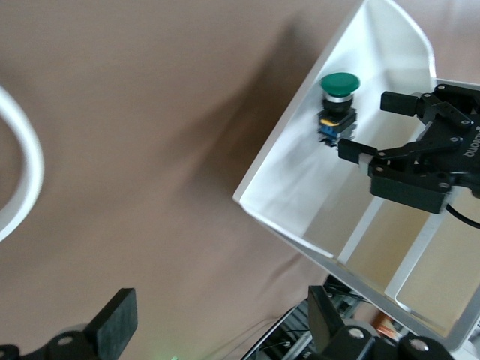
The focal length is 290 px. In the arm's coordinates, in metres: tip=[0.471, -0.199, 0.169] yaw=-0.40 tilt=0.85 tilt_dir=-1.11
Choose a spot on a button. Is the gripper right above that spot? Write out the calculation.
Button: at (340, 85)
Going straight down, the gripper lands at: (107, 170)
Gap right in the image ≈ 0.219 m
Gap up in the image ≈ 0.058 m
Image right, in the arm's axes = (cos(yaw), sin(yaw)) = (cos(-0.40), sin(-0.40)) = (0.921, -0.389)
Image up, in the arm's axes = (-sin(yaw), cos(yaw)) = (0.389, 0.921)
Move = gap right * image right + gap up * image up = 0.219 * (0.921, -0.389) + 0.058 * (0.389, 0.921) = (0.224, -0.032) m
New position = tip + move = (0.471, -0.199) + (0.224, -0.032) = (0.695, -0.231) m
Distance to move = sqrt(0.224^2 + (-0.032)^2) = 0.226 m
Lined up (within 0.02 m)? 0.226 >= 0.02, so no
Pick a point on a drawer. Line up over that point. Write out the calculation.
Drawer: at (284, 150)
Going straight down, the gripper lands at: (107, 170)
Gap right in the image ≈ 0.162 m
Gap up in the image ≈ -0.006 m (as if seen from straight overhead; perspective puts the point's pixel above the landing spot)
Image right, in the arm's axes = (cos(yaw), sin(yaw)) = (cos(-0.40), sin(-0.40)) = (0.921, -0.389)
Image up, in the arm's axes = (-sin(yaw), cos(yaw)) = (0.389, 0.921)
Move = gap right * image right + gap up * image up = 0.162 * (0.921, -0.389) + (-0.006) * (0.389, 0.921) = (0.147, -0.069) m
New position = tip + move = (0.471, -0.199) + (0.147, -0.069) = (0.618, -0.268) m
Distance to move = sqrt(0.147^2 + (-0.069)^2) = 0.162 m
Lined up before moving (within 0.02 m)? 0.162 >= 0.02, so no
